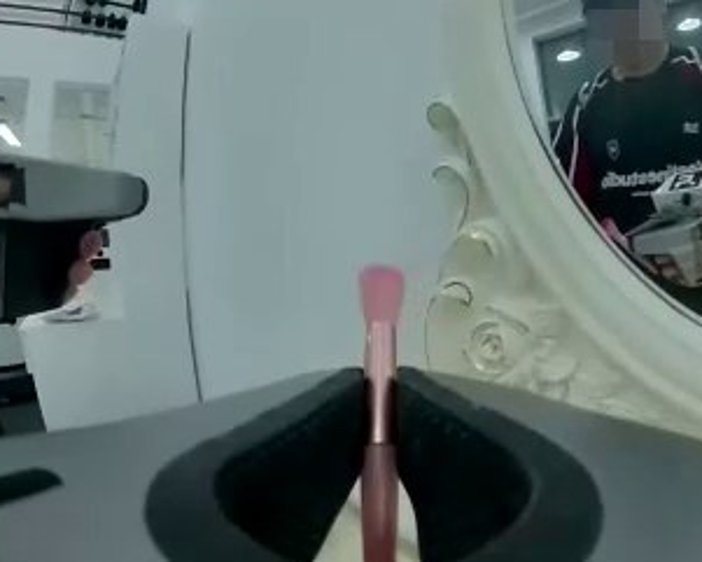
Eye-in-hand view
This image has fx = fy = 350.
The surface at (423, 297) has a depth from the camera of 405 millimetres.
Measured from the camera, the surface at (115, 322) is 1153 millimetres away.
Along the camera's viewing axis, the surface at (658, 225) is 205 millimetres out.
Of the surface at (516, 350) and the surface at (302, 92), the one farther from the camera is the surface at (302, 92).
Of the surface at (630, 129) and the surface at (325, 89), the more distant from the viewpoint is the surface at (325, 89).
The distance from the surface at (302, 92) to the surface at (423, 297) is 397 millimetres.
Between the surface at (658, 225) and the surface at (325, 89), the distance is 466 millimetres.
